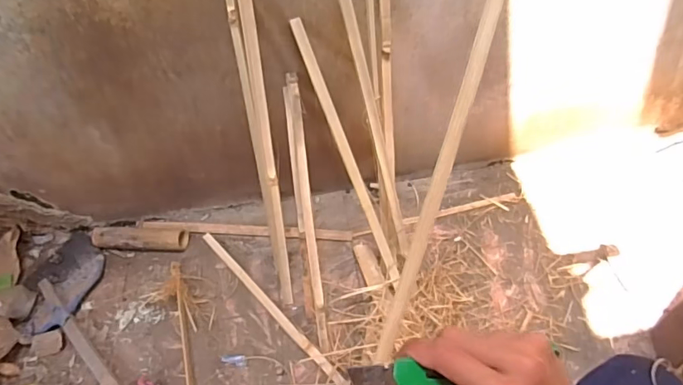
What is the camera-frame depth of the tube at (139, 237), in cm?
128.3
